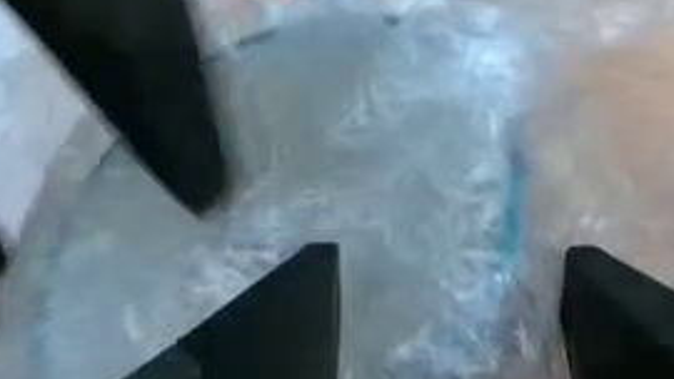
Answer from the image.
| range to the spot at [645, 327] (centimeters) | 7.9 |
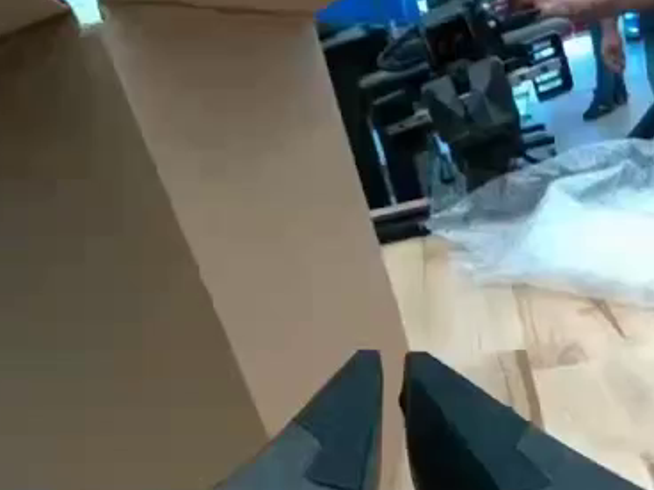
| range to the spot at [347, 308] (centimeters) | 31.1 |
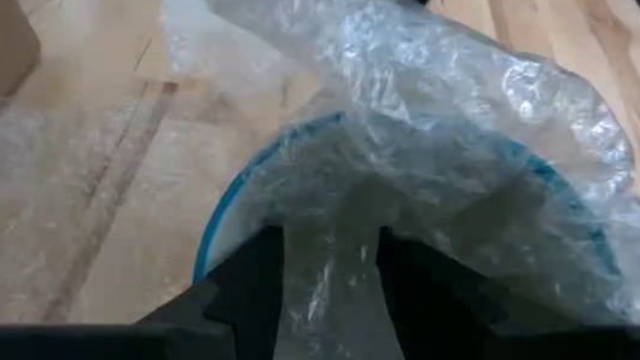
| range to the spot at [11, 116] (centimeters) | 21.5 |
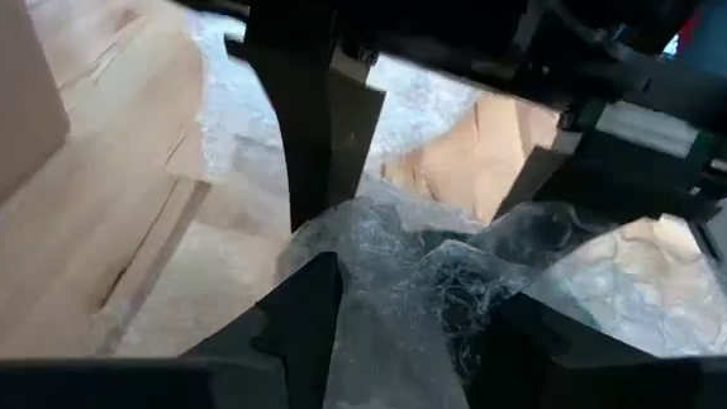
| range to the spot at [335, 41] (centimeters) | 8.6 |
